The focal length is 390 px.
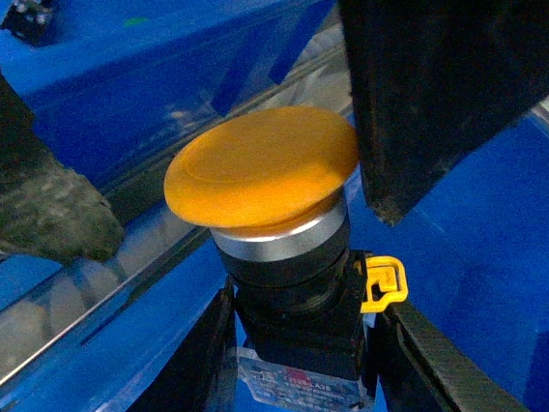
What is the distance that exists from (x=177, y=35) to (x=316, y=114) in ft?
0.50

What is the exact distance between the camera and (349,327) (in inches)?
3.06

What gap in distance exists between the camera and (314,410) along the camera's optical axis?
4.01 inches

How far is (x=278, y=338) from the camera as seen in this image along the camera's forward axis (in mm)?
83

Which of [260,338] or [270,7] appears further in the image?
[270,7]

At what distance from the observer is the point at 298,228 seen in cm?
6.7

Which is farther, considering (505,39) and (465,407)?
(465,407)

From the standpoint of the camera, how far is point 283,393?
0.332 feet

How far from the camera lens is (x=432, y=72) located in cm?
4.5

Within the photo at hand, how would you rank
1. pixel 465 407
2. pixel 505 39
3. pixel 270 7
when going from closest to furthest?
pixel 505 39 < pixel 465 407 < pixel 270 7

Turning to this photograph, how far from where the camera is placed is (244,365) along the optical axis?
0.10 metres

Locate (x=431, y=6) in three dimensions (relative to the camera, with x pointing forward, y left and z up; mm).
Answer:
(39, -16, 21)

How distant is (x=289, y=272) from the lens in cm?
7.2

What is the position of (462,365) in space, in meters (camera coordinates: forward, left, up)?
(0.069, -0.034, -0.029)

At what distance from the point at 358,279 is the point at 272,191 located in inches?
1.33

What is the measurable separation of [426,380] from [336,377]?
0.87 inches

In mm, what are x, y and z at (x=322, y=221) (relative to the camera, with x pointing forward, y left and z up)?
(69, -9, -3)

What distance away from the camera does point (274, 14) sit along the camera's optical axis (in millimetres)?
277

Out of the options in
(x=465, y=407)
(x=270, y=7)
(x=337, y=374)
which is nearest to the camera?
(x=465, y=407)

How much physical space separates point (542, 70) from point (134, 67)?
0.19 meters

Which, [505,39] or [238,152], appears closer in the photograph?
[505,39]
